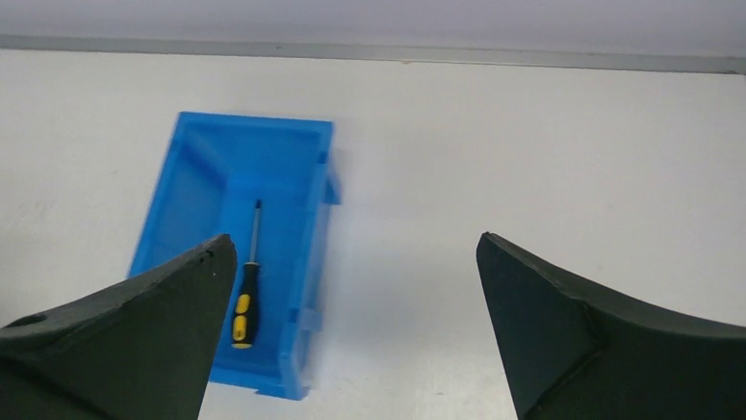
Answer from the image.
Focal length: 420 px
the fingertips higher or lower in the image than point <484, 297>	higher
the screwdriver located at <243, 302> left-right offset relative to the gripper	left 11.6cm
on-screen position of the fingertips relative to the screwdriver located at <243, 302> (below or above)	above
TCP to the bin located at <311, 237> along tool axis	10.5cm
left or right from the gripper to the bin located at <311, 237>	left
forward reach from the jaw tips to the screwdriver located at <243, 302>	9.4cm
